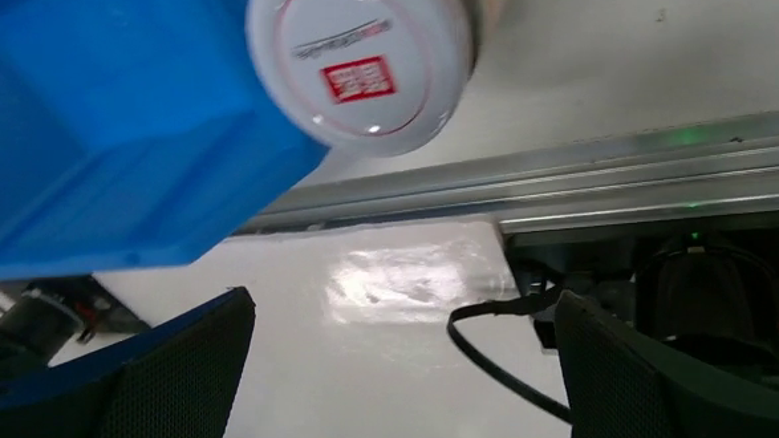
the blue bin located at x=146, y=141 horizontal side vs hand - Left.
forward gap from fingertips along the approach axis to the white-lidded jar located at x=373, y=16 - 42 mm.
forward TCP travel left to the blue bin located at x=146, y=141 - 172 mm.
the white-lidded jar located at x=373, y=16 lateral position vs fingertips - Left: 7 mm.
